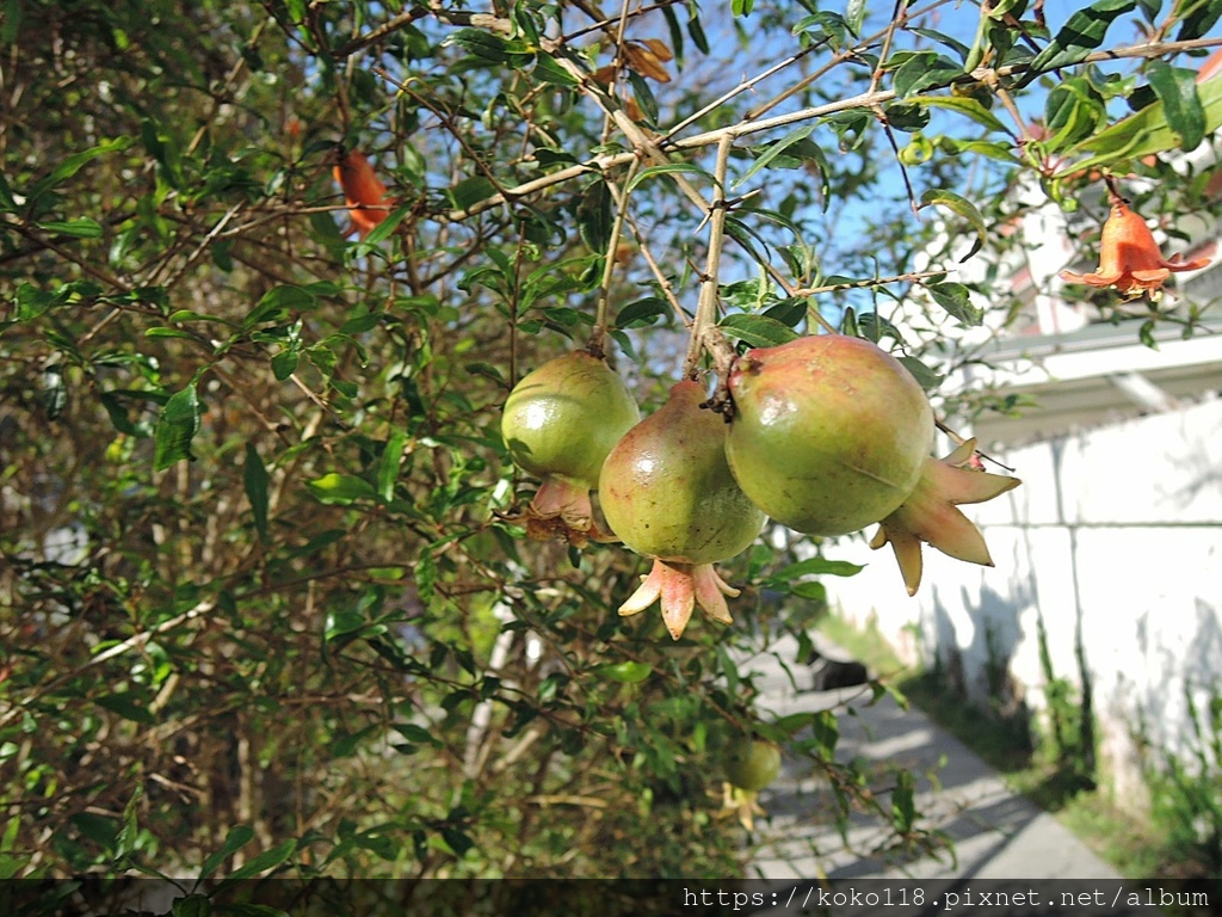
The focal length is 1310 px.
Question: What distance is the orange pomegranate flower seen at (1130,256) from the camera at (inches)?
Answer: 15.6 inches.

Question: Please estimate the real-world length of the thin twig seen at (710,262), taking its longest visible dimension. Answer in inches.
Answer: 2.3 inches.

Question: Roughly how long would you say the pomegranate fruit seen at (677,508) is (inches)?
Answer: 2.4 inches.

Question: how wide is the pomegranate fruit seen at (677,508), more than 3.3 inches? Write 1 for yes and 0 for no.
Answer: 0

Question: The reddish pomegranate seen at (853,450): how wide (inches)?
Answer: 1.7 inches.

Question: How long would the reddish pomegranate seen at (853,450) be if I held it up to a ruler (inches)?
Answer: 2.8 inches.

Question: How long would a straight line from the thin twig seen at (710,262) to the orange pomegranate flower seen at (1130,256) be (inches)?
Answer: 6.4 inches.

